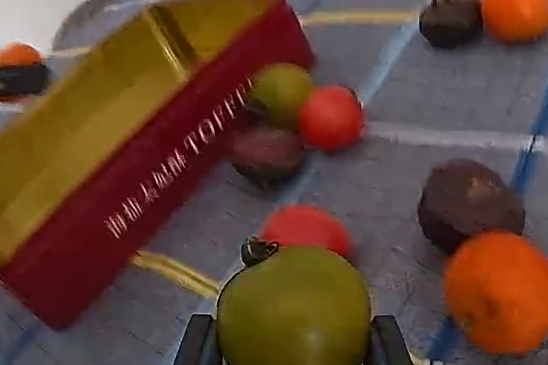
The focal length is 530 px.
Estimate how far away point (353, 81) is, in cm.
30.1
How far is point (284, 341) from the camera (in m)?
0.101
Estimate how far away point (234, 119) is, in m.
0.298
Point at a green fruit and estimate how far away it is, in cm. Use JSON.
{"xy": [294, 323], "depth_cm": 10.1}
